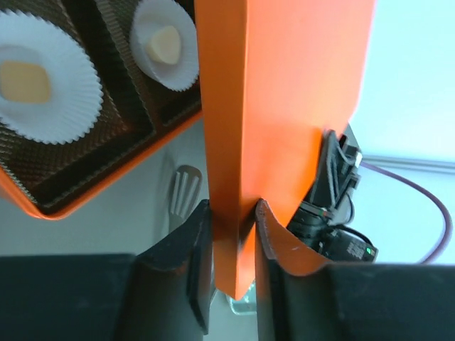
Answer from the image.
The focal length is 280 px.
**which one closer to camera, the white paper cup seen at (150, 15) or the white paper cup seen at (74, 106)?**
The white paper cup seen at (74, 106).

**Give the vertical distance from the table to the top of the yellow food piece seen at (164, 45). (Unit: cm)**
Roughly 2.1 cm.

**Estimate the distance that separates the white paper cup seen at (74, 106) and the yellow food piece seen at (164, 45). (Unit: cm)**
Roughly 10.3 cm.

